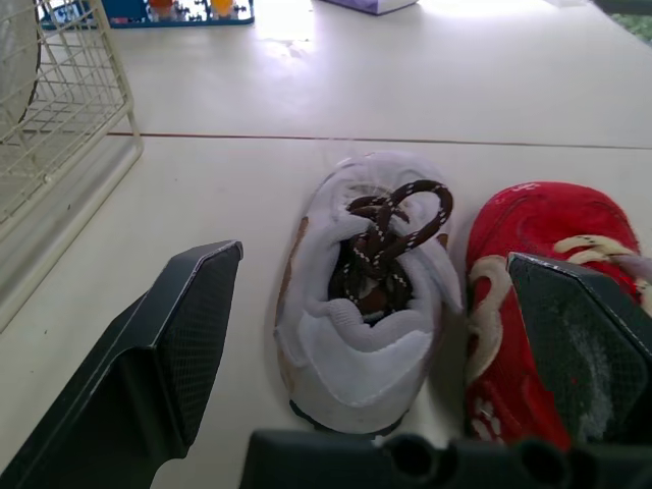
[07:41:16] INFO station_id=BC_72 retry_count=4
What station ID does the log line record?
The log line records the station ID BC_72.

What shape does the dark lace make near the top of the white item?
The lace makes a rounded loop.

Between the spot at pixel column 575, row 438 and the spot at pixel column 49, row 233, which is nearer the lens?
The spot at pixel column 575, row 438 is closer to the camera.

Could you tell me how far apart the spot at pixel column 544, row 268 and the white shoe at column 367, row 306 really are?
Approximately 2.5in.

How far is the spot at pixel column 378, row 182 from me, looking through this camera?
About 7.9in from the camera.

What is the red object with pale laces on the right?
It is a small red shoe.

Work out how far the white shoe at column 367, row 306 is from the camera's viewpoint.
It's 5.4in away.

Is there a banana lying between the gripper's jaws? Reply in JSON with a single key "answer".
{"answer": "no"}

